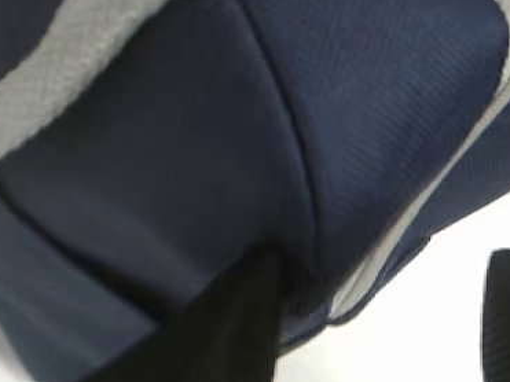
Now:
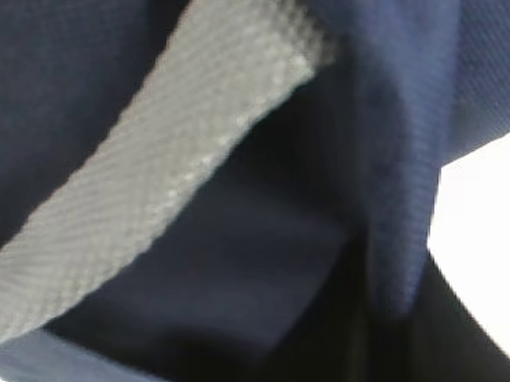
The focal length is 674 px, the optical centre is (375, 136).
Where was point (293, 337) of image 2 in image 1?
on the gripper
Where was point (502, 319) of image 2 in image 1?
out of view
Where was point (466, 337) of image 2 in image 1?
on the gripper
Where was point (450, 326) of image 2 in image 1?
on the gripper
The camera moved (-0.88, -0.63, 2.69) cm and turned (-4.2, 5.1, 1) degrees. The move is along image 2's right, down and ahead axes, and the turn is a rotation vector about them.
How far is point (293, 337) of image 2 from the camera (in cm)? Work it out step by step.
Same point in image 1: it moves with the camera, so can't triangulate
Estimated depth ≈ 8.4 cm
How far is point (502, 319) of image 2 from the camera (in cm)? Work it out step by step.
Same point in image 1: out of view, so can't triangulate
Estimated depth ≈ 41.4 cm
